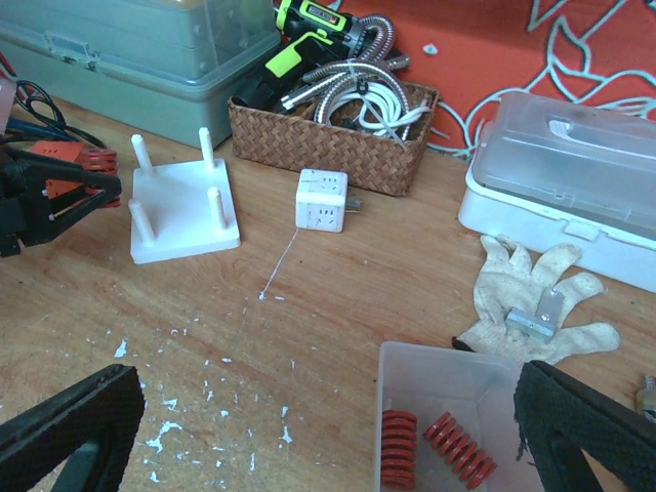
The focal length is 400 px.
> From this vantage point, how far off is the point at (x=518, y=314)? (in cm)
40.2 cm
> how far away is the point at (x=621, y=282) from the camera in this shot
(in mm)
468 mm
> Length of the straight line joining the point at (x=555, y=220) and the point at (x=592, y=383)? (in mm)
174 mm
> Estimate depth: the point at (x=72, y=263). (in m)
0.439 m
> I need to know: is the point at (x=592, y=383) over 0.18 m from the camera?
yes
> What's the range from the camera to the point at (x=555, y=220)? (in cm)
44.5 cm
